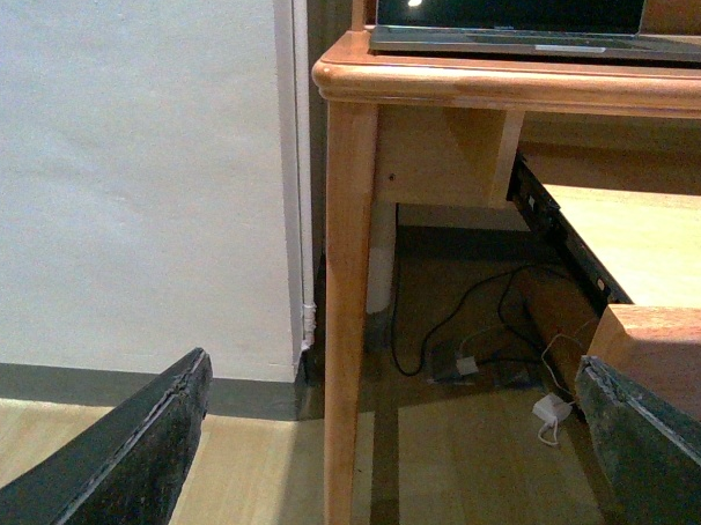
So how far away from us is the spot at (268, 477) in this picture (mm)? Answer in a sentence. The spot at (268, 477) sits about 861 mm away.
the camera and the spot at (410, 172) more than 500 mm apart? No.
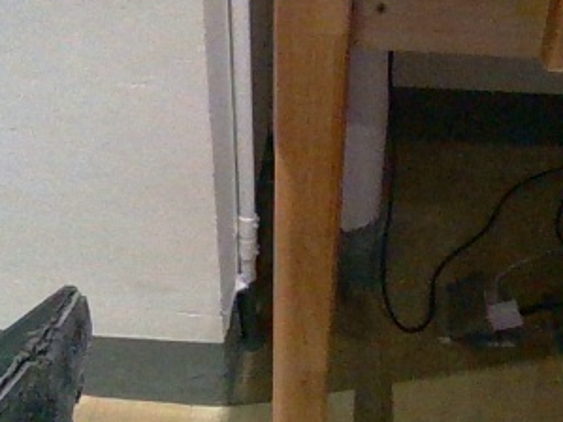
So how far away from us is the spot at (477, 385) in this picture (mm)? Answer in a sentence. The spot at (477, 385) sits about 1027 mm away.
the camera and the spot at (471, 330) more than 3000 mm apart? No.
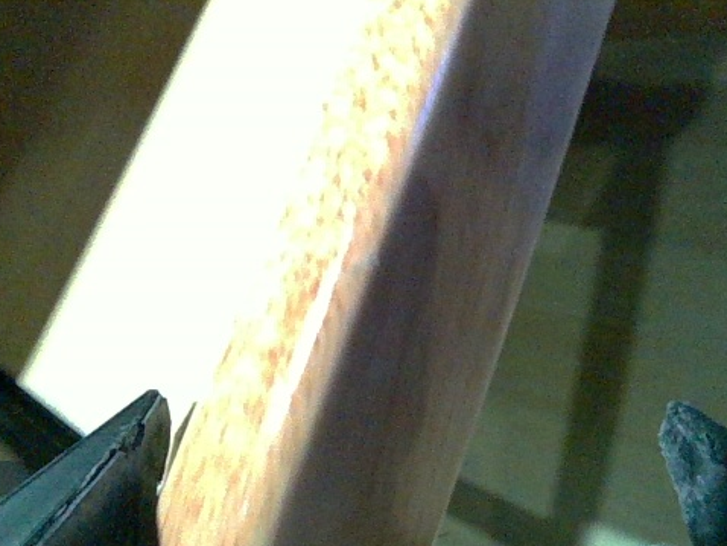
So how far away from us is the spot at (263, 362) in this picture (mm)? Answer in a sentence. The spot at (263, 362) sits about 78 mm away.
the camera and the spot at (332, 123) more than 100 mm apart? No.
